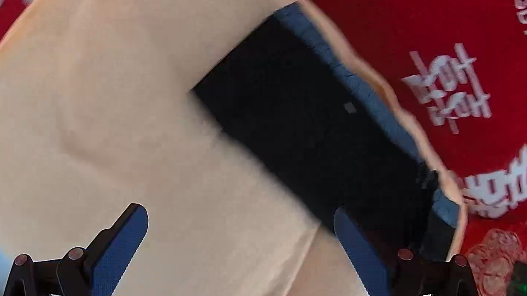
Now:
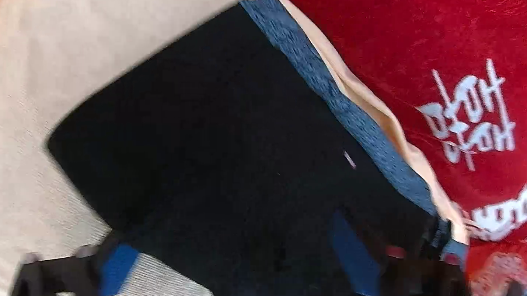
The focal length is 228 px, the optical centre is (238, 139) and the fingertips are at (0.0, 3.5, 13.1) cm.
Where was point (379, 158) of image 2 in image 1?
[371, 110]
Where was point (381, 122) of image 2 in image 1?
[376, 88]
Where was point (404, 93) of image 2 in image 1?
[393, 68]
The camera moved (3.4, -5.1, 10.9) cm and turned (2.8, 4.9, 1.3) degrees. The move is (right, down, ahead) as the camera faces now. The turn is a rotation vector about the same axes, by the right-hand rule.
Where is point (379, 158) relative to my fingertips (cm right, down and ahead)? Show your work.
Match in image 1: (371, 110)
Lens distortion: too large to triangulate
Depth by eye ≈ 18.3 cm
Right of the camera ≈ 13.2 cm
Down from the camera ≈ 1.8 cm
Offset = (right, down, depth) - fingertips = (13.2, 1.8, 18.3) - (0.0, 3.5, 13.1) = (13.2, -1.7, 5.2) cm
Between the fingers? no
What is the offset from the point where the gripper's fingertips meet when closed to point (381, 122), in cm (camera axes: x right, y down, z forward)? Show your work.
Match in image 1: (376, 88)
Lens distortion: too large to triangulate
Depth by eye ≈ 23.0 cm
Right of the camera ≈ 16.8 cm
Down from the camera ≈ -2.0 cm
Offset = (right, down, depth) - fingertips = (16.8, -2.0, 23.0) - (0.0, 3.5, 13.1) = (16.8, -5.5, 9.9) cm
Between the fingers? no
